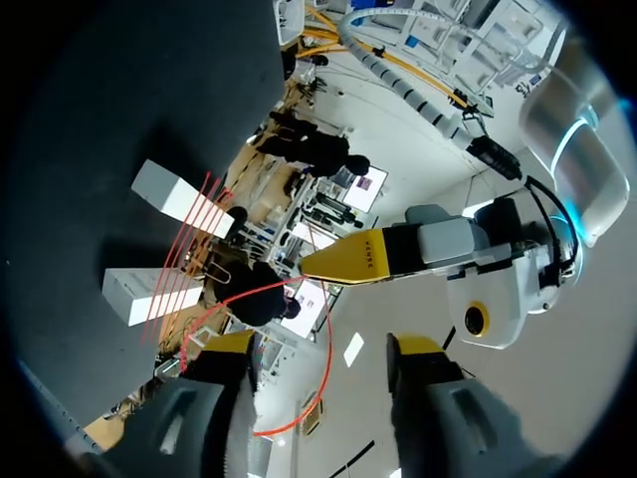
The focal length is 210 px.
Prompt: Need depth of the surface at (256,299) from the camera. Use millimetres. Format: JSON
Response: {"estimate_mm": 1440}

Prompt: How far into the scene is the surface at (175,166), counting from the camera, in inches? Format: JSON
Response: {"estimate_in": 13.4}

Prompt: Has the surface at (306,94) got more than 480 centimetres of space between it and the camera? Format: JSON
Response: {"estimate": false}

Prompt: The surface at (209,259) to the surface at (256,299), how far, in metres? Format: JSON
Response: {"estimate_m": 1.163}

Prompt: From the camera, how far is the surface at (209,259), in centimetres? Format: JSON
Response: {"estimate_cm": 220.4}

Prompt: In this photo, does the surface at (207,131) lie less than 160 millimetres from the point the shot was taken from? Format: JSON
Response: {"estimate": false}

